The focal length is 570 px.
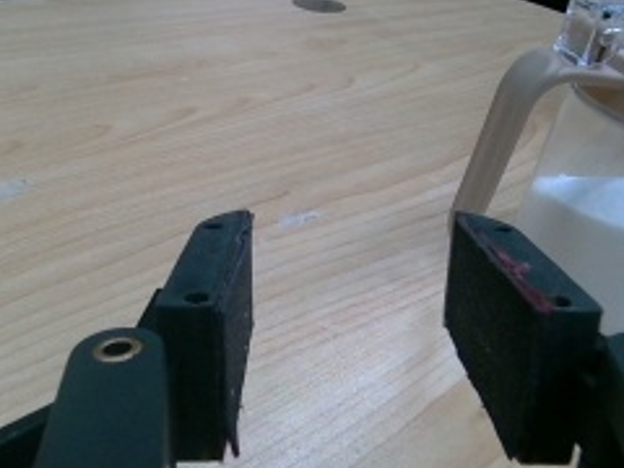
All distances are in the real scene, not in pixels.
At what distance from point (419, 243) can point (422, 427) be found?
90 millimetres

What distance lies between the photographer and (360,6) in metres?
0.521

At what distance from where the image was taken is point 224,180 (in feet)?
0.848

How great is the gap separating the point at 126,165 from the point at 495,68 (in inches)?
11.62

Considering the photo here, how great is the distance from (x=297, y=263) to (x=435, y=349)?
0.061 meters

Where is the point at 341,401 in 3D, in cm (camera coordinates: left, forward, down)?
(-0.9, 16.9, 5.0)

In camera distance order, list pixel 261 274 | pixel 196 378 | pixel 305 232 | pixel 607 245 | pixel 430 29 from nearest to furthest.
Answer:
pixel 196 378 < pixel 607 245 < pixel 261 274 < pixel 305 232 < pixel 430 29

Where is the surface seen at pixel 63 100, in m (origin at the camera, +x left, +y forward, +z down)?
(0.136, 0.304, -0.073)

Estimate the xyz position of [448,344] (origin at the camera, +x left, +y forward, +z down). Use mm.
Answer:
(-46, 193, 38)

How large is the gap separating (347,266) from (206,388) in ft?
0.492

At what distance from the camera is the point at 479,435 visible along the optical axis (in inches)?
6.53

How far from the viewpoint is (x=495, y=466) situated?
15.8 centimetres

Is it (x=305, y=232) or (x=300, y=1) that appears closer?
(x=305, y=232)

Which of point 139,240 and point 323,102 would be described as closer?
point 139,240

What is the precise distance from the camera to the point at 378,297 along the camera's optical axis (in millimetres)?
208

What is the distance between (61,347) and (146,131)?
0.144m

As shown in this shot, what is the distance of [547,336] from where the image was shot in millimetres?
72

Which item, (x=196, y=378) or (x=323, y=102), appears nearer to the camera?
(x=196, y=378)

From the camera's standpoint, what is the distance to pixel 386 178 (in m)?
0.277

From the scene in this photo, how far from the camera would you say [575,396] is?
75 mm

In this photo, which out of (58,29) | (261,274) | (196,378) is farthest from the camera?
(58,29)

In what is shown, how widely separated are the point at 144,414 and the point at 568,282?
5.8cm

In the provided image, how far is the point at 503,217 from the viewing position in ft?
0.861
